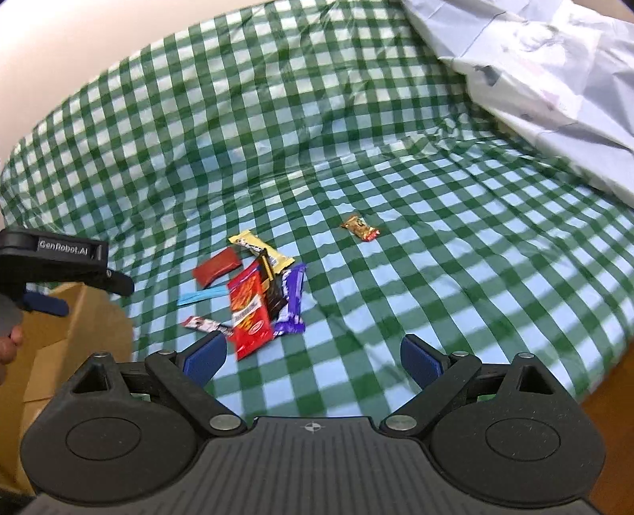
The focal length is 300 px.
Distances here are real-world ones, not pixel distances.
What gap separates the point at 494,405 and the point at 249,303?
14.06 inches

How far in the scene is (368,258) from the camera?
1.381ft

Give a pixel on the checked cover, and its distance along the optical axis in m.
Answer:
[436,278], 0.363 m

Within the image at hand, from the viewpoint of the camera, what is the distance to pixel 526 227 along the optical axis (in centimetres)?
38.3

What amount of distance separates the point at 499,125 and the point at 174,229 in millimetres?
855

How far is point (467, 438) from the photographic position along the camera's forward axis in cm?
4.7

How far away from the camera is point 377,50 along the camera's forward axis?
0.58m

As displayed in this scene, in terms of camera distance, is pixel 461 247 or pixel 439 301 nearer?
pixel 439 301

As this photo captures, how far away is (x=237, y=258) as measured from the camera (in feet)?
1.59

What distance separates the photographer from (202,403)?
2.42 inches

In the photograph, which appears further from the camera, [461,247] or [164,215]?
[164,215]

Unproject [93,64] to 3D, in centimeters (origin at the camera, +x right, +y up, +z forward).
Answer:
(-60.7, 53.7, 51.2)

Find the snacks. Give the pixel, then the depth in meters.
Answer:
(253,293), 0.392 meters

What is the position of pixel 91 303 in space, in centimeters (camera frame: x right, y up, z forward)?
(-32.1, -6.3, 33.4)

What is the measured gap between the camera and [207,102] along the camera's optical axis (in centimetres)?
55.2

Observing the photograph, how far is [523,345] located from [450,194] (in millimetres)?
310

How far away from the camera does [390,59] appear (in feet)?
1.96

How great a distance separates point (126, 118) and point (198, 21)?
0.914 feet

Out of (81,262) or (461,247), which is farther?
(461,247)
